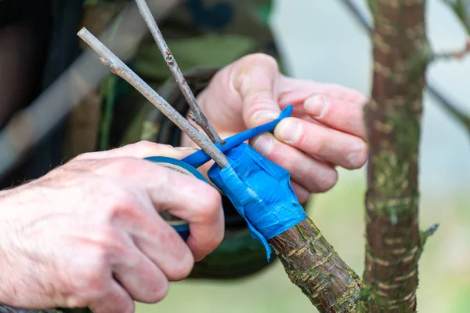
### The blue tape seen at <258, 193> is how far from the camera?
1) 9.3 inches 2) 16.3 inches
2)

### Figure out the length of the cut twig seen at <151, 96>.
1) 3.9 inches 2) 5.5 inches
1)

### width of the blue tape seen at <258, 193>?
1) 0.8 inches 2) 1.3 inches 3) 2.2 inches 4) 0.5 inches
2)

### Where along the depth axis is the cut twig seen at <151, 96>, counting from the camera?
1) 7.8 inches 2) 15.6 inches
2)

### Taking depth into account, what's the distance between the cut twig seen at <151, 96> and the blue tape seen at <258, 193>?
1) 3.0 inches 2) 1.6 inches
1)

